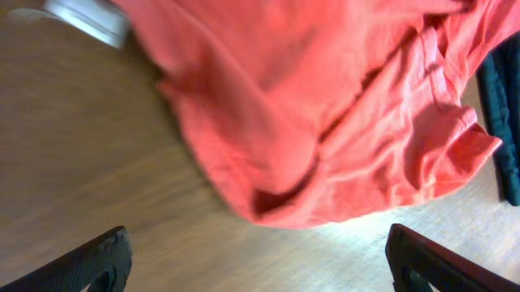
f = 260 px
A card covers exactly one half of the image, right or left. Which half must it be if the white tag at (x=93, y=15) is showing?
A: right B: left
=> A
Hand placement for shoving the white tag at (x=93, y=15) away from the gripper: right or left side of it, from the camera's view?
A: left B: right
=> B
